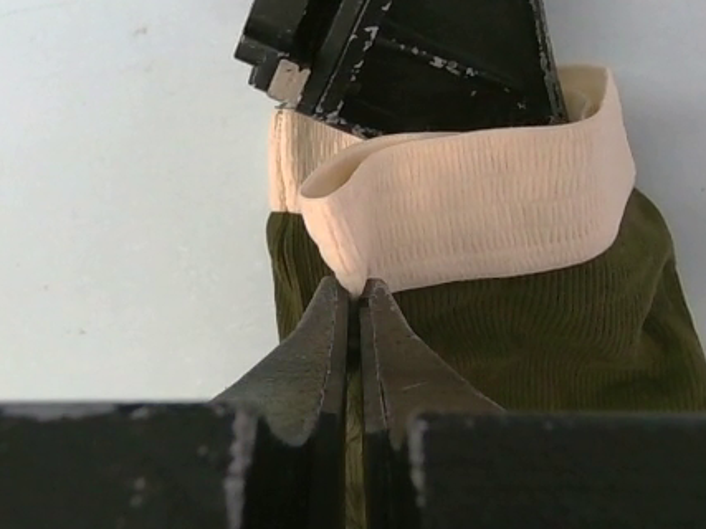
By how much does the camera's distance to the spot at <66, 182> exceed its distance to the spot at <519, 85>? (in mm) Just the number.
87
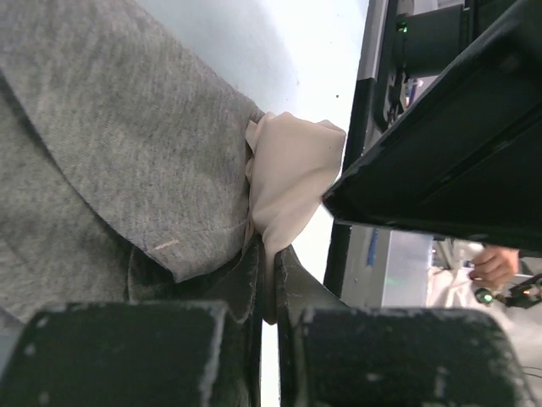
By how much does the camera's distance to the spot at <257, 196> exceed its distance to the spot at <340, 389>? (in mm) Just the number.
104
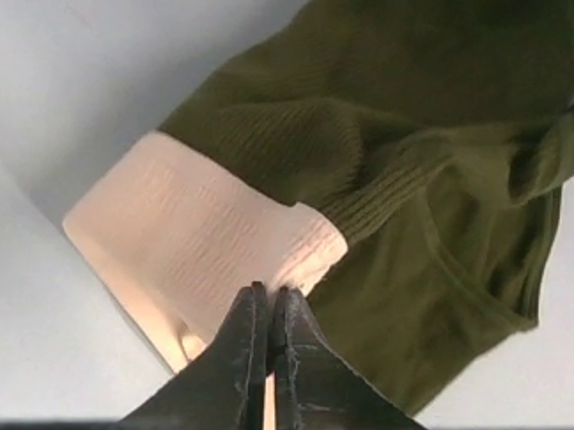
By how much does the camera's distance to the spot at <80, 161> exceed its distance to the spot at <287, 151>? (in mm) Just the number.
52
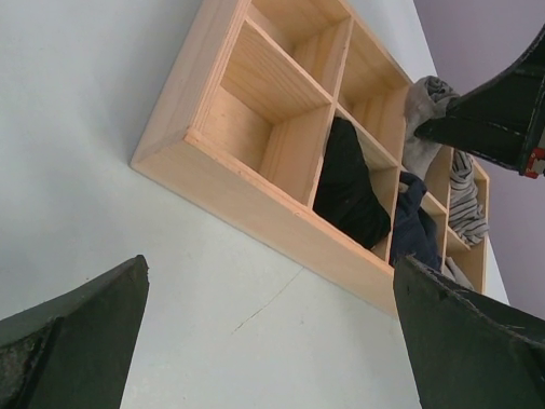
By how much does the camera's distance to the spot at <283, 113> exceed its distance to the spot at <5, 113>? (in mm) Just the number.
94
